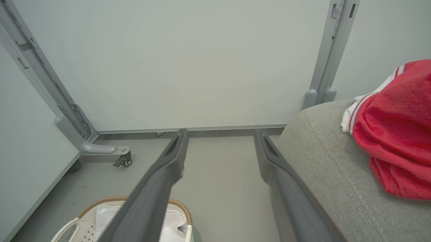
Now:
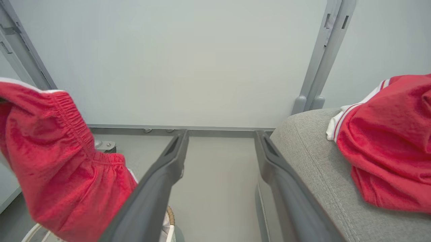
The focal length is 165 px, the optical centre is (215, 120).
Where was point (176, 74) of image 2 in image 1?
[184, 77]
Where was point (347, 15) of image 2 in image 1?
[354, 3]
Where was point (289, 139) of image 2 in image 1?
[302, 134]
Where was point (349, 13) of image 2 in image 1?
[356, 2]
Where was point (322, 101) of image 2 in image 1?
[334, 93]
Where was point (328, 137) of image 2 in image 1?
[343, 130]
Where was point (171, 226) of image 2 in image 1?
[189, 226]
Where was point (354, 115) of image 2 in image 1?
[369, 105]
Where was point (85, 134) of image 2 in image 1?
moved
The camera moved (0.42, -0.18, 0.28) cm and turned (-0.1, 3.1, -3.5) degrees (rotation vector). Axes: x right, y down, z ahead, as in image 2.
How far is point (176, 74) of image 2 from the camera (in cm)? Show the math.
Same point in image 1: (184, 77)
Lens distortion: small
With the camera's turn undone = (184, 77) rotated by (0.1, -3.1, 3.5) degrees = (177, 74)
Parallax in x = 177 - 176 = 1 px, too small to triangulate
Depth ~ 59.8 cm
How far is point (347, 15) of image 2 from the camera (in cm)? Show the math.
Same point in image 1: (354, 3)
Lens distortion: too large to triangulate
Depth ~ 46.6 cm
